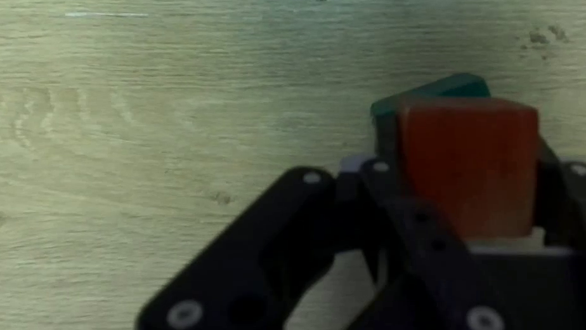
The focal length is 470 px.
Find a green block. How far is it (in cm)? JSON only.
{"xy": [463, 84], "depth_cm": 20.3}
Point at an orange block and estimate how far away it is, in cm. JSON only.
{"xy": [468, 136], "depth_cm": 14.3}
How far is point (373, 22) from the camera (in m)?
0.234
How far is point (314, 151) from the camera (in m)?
0.241
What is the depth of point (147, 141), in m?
0.243
